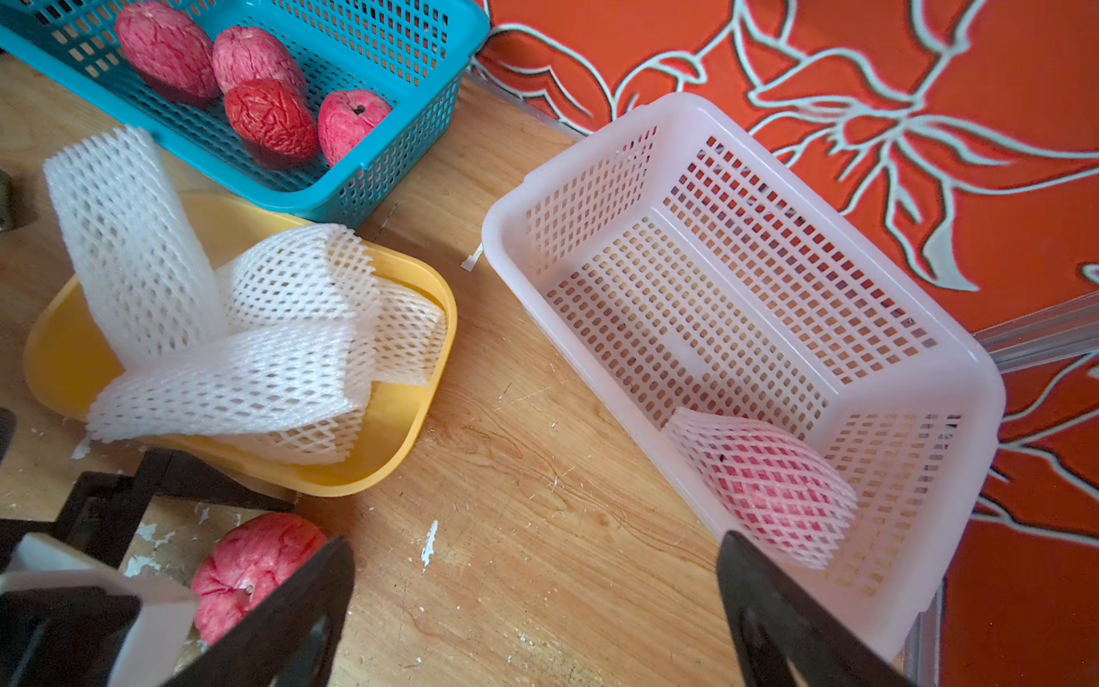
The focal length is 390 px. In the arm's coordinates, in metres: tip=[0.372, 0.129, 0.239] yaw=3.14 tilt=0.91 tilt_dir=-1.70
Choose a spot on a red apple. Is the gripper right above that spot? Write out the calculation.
Red apple: pixel (352, 110)
Where the gripper would land: (491, 535)
Error right in the image: about -0.141 m
Error up in the image: about 0.309 m
Image right, in the arm's axes = (cos(yaw), sin(yaw)) = (cos(3.14), sin(3.14)) = (-1.000, 0.002)
Image up, in the arm's axes = (-sin(yaw), cos(yaw)) = (-0.002, -1.000)
Move = error right * image right + error up * image up = -0.141 * (-1.000, 0.002) + 0.309 * (-0.002, -1.000) = (0.140, -0.309) m
Target = tip + move = (0.372, 0.129) + (0.140, -0.309) = (0.512, -0.180) m
Length of the move = sqrt(0.140^2 + (-0.309)^2) = 0.339 m
Lined up (within 0.02 m)? 0.339 >= 0.02, so no
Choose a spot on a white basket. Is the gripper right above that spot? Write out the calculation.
White basket: pixel (707, 292)
Where the gripper would land: (491, 535)
Error right in the image: about 0.212 m
Error up in the image: about 0.214 m
Image right, in the arm's axes = (cos(yaw), sin(yaw)) = (cos(3.14), sin(3.14)) = (-1.000, 0.002)
Image up, in the arm's axes = (-sin(yaw), cos(yaw)) = (-0.002, -1.000)
Move = error right * image right + error up * image up = 0.212 * (-1.000, 0.002) + 0.214 * (-0.002, -1.000) = (-0.212, -0.214) m
Target = tip + move = (0.372, 0.129) + (-0.212, -0.214) = (0.160, -0.085) m
Length of the move = sqrt((-0.212)^2 + (-0.214)^2) = 0.301 m
Lined up (within 0.02 m)? 0.301 >= 0.02, so no
